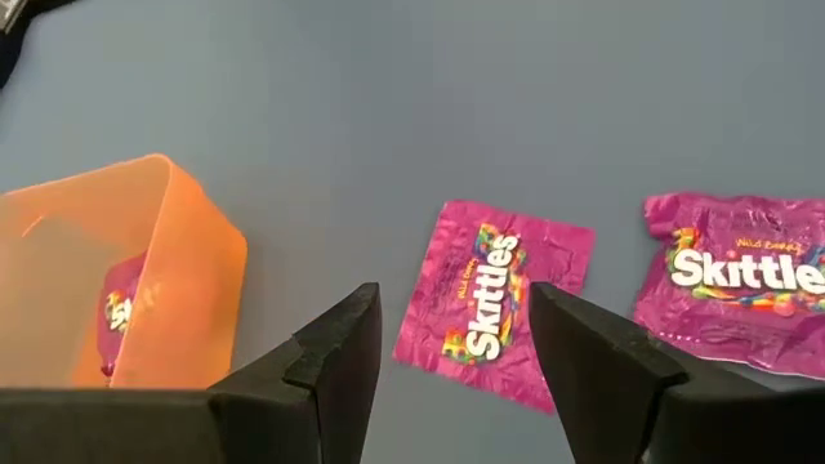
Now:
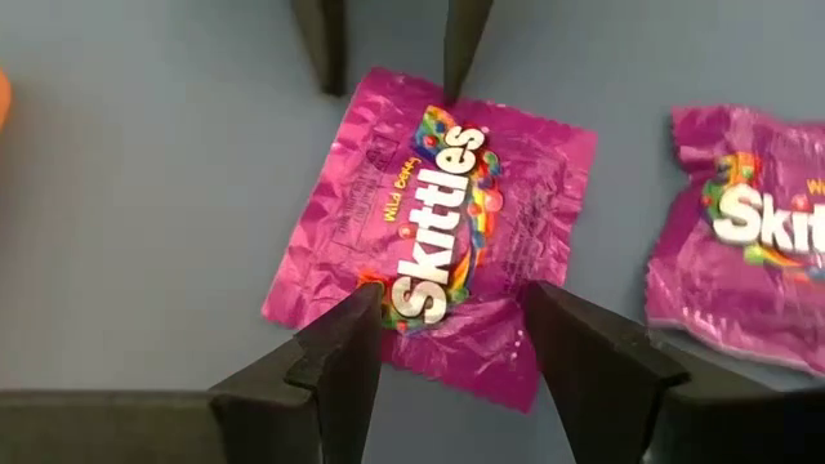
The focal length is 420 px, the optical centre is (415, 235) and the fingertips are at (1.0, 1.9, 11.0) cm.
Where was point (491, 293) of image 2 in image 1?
[526, 337]
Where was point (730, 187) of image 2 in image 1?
[679, 251]
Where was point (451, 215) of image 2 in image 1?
[498, 292]
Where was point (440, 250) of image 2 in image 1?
[492, 314]
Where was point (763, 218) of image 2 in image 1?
[704, 268]
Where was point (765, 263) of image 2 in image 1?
[708, 297]
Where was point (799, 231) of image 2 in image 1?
[733, 273]
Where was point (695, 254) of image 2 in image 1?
[664, 295]
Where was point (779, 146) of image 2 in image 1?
[713, 219]
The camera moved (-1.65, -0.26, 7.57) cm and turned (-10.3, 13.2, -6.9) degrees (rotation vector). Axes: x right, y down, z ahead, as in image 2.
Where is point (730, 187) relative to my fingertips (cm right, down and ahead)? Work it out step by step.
Match in image 1: (679, 251)
Lens distortion: small
With the camera's turn undone = (679, 251) rotated by (10.3, -13.2, 6.9) degrees = (561, 200)
Parallax in x = 561 - 730 = -169 px
Pixels from centre = 561 - 415 = 146 px
Depth = (focal length * move right - pixels from centre * move ahead) / parallax = (420 * (-1.65) - 146 * 7.57) / (-169) = (-693 - 1105.22) / (-169) = -1798.22 / (-169) = 10.6 cm
Right of the camera = (x - centre x) * depth / focal length = (730 - 415) * 10.6 / 420 = 8.0 cm
Down from the camera = (y - centre y) * depth / focal length = (187 - 235) * 10.6 / 420 = -1.2 cm
Offset = (right, down, depth) - fingertips = (8.0, -1.2, 10.6) - (1.0, 1.9, 11.0) = (7.0, -3.1, -0.4) cm
Between the fingers? no
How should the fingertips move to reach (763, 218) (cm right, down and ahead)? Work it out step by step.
Match in image 1: (704, 268)
Lens distortion: small
With the camera's turn undone = (704, 268) rotated by (10.3, -13.2, 6.9) degrees = (577, 218)
Parallax in x = 577 - 763 = -186 px
Pixels from centre = 577 - 415 = 162 px
Depth = (focal length * move right - pixels from centre * move ahead) / parallax = (420 * (-1.65) - 162 * 7.57) / (-186) = (-693 - 1226.34) / (-186) = -1919.34 / (-186) = 10.3 cm
Right of the camera: about 8.7 cm
Down from the camera: about -0.4 cm
Offset = (right, down, depth) - fingertips = (8.7, -0.4, 10.3) - (1.0, 1.9, 11.0) = (7.7, -2.3, -0.7) cm
Between the fingers? no
